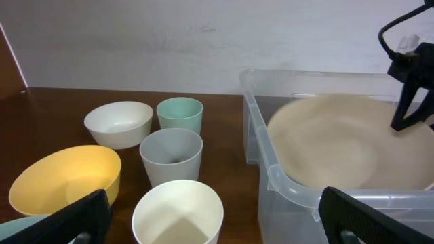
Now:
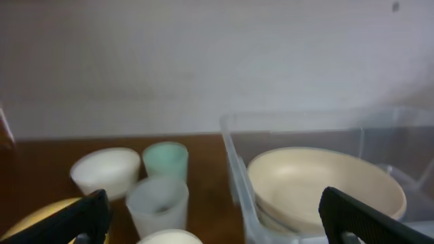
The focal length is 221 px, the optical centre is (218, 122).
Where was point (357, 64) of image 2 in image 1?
[398, 26]
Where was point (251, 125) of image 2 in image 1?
[273, 83]
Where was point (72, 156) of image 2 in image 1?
[86, 106]
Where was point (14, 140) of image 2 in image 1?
[27, 86]
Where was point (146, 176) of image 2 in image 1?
[159, 129]
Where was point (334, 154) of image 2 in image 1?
[360, 121]
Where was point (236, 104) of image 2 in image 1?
[255, 64]
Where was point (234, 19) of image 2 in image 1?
out of view
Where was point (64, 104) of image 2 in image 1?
[77, 54]
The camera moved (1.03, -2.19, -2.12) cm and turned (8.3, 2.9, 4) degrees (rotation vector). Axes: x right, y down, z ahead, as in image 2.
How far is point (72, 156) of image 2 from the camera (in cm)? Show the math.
In image 1: (86, 106)
Lens distortion: small
Corrected for the turn = (86, 106) rotated by (-8.3, -2.9, -4) degrees = (70, 148)
Shift in y = 148 − 156 = -8 px, too small to triangulate
Depth by eye ≈ 55.2 cm
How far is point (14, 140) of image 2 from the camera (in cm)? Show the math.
In image 1: (27, 86)
Lens distortion: small
Corrected for the turn = (27, 86) rotated by (-8.3, -2.9, -4) degrees = (7, 132)
Shift in y = 132 − 140 = -8 px, too small to triangulate
Depth by eye ≈ 64.2 cm
